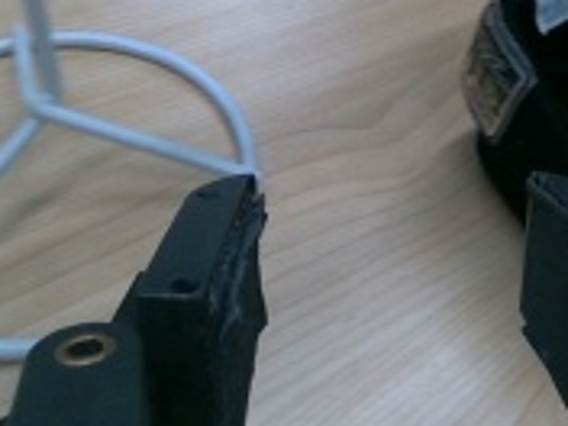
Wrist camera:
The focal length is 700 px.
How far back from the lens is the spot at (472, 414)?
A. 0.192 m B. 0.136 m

A

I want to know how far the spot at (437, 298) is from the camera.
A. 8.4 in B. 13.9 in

A

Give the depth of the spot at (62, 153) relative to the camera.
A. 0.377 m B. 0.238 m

B

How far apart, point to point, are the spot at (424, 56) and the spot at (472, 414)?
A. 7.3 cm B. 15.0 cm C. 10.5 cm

B

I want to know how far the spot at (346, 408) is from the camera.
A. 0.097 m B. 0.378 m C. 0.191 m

C

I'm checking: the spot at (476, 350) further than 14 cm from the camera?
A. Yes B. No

A

